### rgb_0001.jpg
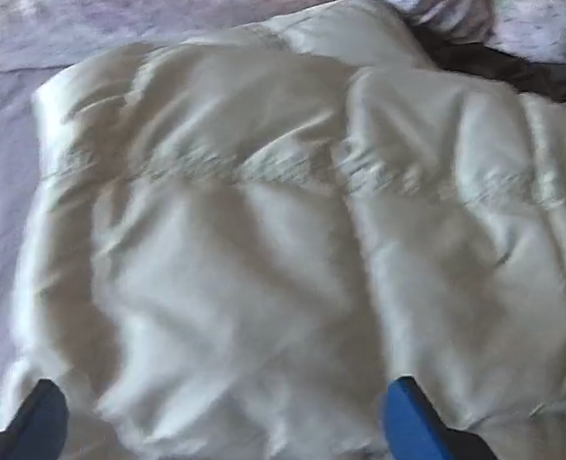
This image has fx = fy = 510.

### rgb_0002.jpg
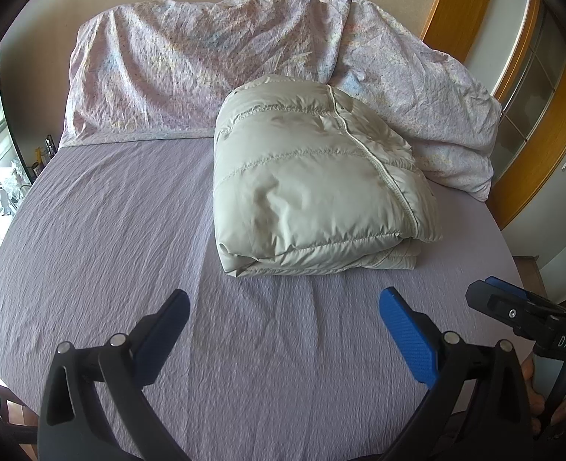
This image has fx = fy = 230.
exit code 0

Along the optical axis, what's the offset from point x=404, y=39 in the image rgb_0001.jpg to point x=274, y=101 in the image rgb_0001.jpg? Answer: -10.2 cm
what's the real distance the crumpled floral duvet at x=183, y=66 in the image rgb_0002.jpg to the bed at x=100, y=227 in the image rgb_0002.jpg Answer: 28.4 cm
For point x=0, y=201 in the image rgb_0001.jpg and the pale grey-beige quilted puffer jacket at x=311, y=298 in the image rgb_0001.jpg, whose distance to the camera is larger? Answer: point x=0, y=201 in the image rgb_0001.jpg
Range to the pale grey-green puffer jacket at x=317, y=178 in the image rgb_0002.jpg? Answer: 23.2 cm
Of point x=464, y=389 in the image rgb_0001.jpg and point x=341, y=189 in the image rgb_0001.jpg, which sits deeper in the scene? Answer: point x=341, y=189 in the image rgb_0001.jpg
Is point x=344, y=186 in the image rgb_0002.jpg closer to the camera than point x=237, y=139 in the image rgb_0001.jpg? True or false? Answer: false
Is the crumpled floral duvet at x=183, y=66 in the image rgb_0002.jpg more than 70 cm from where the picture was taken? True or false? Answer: false
